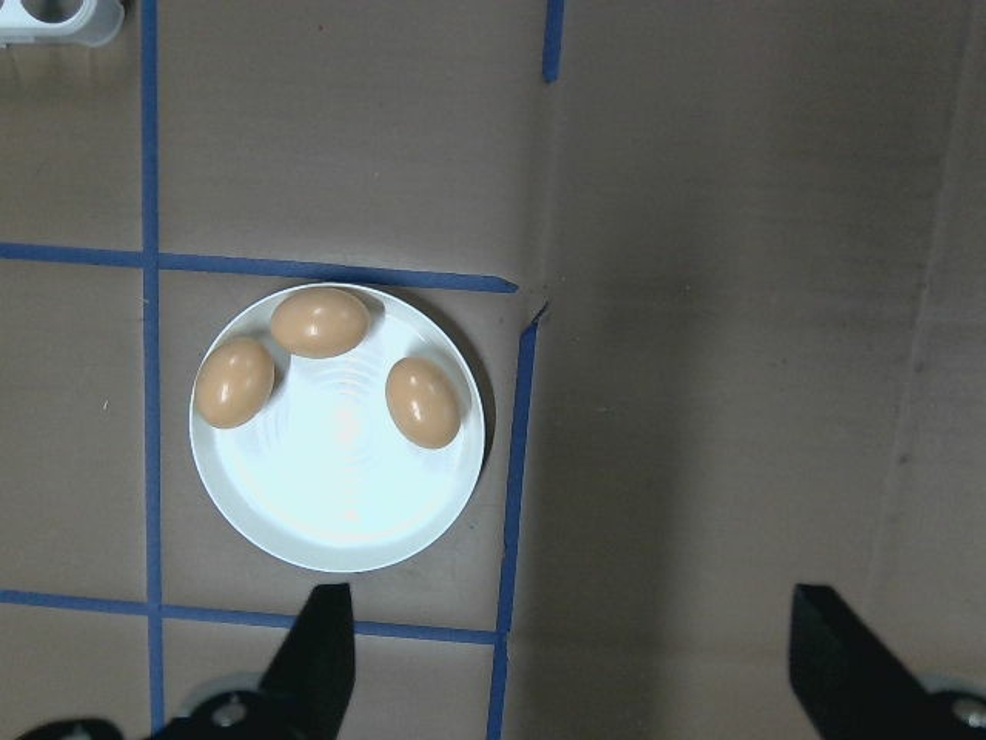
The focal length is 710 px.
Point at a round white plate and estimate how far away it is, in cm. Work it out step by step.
Pixel: (319, 481)
Endpoints: (292, 561), (384, 293)
Size in pixels = sqrt((384 - 292)^2 + (561 - 293)^2) = 283 px
Physical size: about 18.3 cm
Distance = focal length * physical size / size in pixels = 710 * 18.3 / 283 = 45.9 cm
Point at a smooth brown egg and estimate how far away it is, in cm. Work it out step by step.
Pixel: (422, 404)
Endpoints: (407, 358), (437, 448)
Size in pixels = sqrt((437 - 407)^2 + (448 - 358)^2) = 95 px
Physical size: about 5.5 cm
Distance = focal length * physical size / size in pixels = 710 * 5.5 / 95 = 41.1 cm
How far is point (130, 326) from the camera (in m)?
0.449
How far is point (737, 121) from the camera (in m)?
0.411
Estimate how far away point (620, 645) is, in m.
0.472
